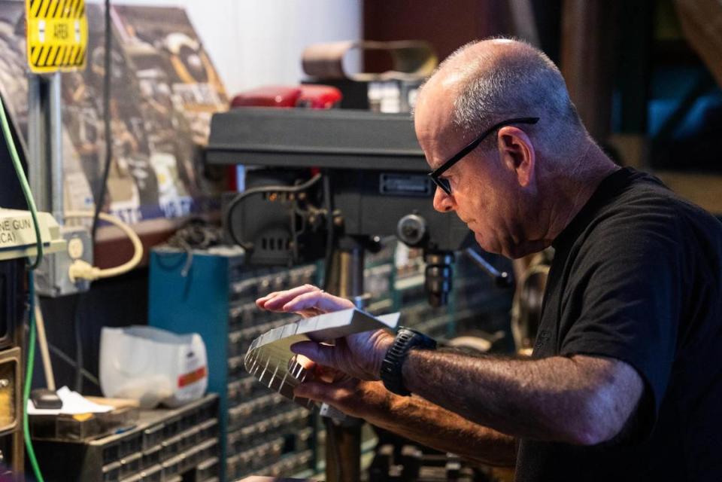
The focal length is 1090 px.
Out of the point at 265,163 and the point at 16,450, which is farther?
the point at 265,163

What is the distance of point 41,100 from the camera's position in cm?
263

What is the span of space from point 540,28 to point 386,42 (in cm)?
110

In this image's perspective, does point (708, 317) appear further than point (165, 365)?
No

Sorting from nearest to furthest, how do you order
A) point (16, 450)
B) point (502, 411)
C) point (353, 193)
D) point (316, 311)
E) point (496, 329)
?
point (502, 411) → point (316, 311) → point (16, 450) → point (353, 193) → point (496, 329)

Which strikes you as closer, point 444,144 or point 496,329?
point 444,144

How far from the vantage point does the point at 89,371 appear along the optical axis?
324 cm

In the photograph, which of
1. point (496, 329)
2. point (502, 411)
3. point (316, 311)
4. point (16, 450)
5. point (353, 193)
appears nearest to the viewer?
point (502, 411)

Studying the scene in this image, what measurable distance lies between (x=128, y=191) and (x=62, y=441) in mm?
916

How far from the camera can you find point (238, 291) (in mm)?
3240

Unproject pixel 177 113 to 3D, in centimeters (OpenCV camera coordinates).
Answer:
(-59, -41, 349)

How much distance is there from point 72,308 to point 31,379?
0.42 metres

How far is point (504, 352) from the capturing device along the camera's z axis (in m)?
4.65

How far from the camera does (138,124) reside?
3.32 metres

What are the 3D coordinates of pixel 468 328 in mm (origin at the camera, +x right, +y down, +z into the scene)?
(482, 391, 4844)

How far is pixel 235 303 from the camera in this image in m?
3.24

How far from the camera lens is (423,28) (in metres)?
5.11

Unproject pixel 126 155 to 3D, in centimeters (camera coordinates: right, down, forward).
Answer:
(-70, -26, 325)

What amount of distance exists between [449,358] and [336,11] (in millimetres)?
3490

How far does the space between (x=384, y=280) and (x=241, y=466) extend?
1045 millimetres

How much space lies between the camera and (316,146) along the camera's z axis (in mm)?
2840

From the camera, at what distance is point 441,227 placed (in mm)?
2766

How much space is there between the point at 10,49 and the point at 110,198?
52 cm
